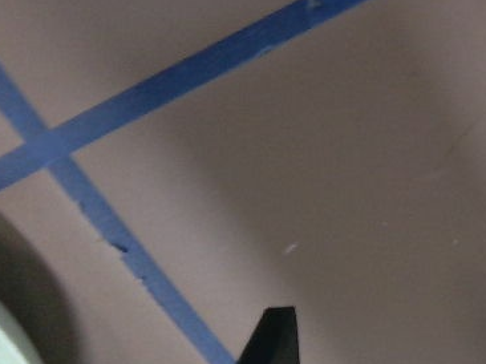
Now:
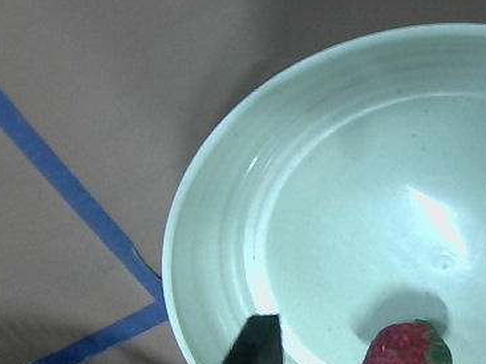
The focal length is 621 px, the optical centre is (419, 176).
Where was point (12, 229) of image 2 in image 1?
out of view
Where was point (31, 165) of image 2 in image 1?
out of view
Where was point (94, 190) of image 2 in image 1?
out of view
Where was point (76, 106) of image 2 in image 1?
out of view
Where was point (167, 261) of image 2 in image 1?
out of view
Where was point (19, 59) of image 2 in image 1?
out of view
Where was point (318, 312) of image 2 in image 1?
out of view
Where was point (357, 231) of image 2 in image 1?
out of view
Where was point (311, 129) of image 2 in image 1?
out of view
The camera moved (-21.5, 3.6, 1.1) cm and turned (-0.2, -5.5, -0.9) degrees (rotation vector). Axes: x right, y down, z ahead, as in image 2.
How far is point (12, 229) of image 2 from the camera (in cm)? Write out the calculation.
In image 1: out of view, so can't triangulate
Estimated depth ≈ 23.0 cm
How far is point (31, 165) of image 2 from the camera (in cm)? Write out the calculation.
In image 1: out of view, so can't triangulate
Estimated depth ≈ 21.8 cm
